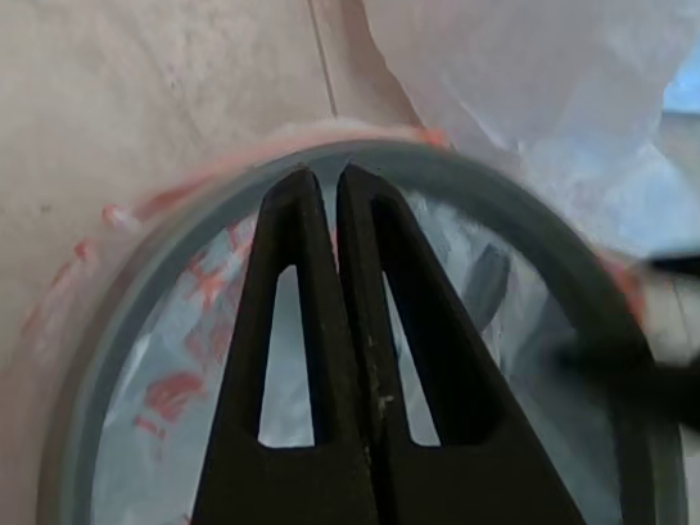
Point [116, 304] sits 258 mm from the camera.
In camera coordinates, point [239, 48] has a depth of 629 mm.
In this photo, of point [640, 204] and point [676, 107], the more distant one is point [676, 107].
